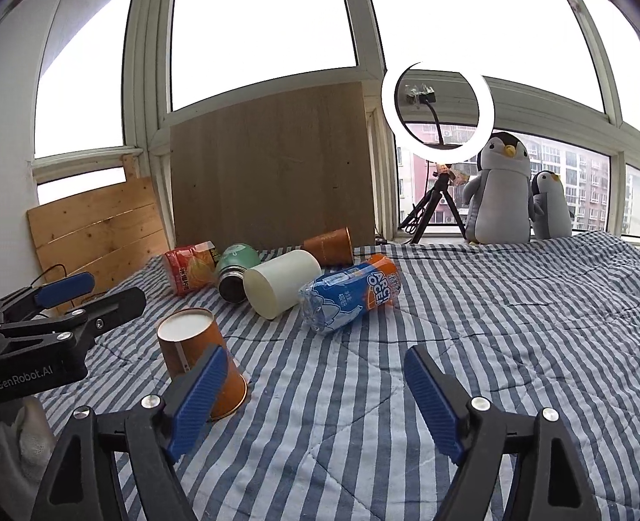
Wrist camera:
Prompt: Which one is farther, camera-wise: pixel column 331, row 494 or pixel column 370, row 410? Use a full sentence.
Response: Between pixel column 331, row 494 and pixel column 370, row 410, the more distant from the lens is pixel column 370, row 410.

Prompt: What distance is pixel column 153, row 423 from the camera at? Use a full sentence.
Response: In this image, the depth of pixel column 153, row 423 is roughly 5.8 centimetres.

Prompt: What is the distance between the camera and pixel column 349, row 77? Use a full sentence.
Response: The estimated depth of pixel column 349, row 77 from the camera is 55.2 centimetres.

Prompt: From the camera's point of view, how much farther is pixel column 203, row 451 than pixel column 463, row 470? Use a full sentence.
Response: Seen from the camera, pixel column 203, row 451 lies further off than pixel column 463, row 470 by about 11.4 centimetres.

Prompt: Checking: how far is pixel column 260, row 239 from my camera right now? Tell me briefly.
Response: The camera depth at pixel column 260, row 239 is 65.2 centimetres.

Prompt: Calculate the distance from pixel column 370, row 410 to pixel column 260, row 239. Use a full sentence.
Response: The 3D distance between pixel column 370, row 410 and pixel column 260, row 239 comes to 52.4 centimetres.

